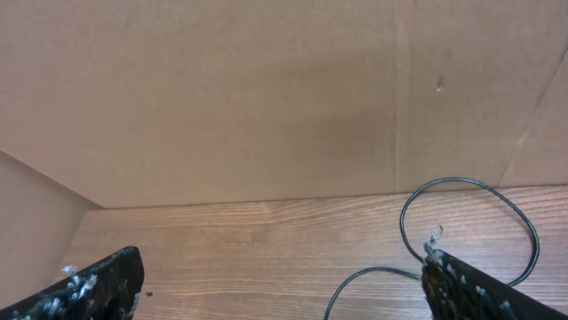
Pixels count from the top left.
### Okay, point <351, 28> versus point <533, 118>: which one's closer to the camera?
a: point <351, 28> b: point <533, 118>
a

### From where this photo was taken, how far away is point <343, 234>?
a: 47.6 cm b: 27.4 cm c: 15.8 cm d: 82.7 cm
a

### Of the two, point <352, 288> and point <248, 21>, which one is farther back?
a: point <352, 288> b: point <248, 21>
a

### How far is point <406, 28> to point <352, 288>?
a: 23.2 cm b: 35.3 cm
b

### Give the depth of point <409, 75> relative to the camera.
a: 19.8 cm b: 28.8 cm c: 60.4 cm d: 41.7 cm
b

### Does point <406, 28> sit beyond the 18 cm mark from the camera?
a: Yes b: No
a

